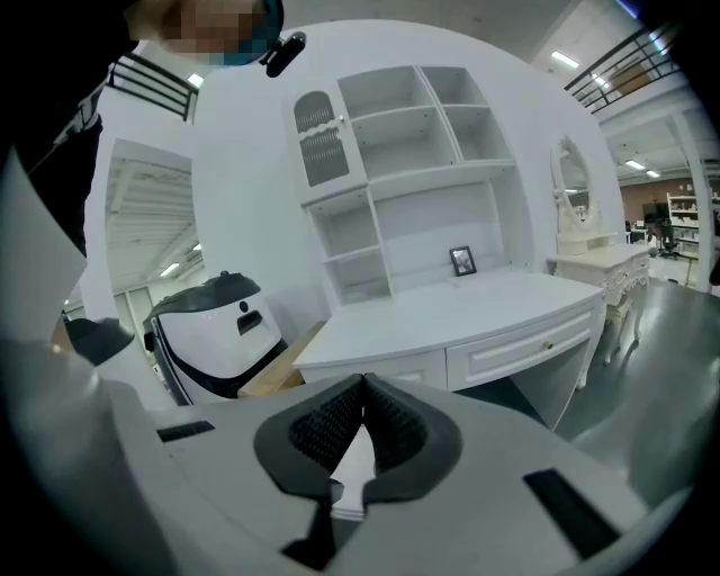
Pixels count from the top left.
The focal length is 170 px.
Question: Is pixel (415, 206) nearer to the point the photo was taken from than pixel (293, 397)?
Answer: nope

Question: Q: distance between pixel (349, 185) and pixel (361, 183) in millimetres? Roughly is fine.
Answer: 50mm

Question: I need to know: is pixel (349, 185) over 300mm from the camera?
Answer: yep

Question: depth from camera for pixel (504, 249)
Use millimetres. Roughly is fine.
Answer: About 816mm.

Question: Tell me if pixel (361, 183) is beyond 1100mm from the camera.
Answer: nope

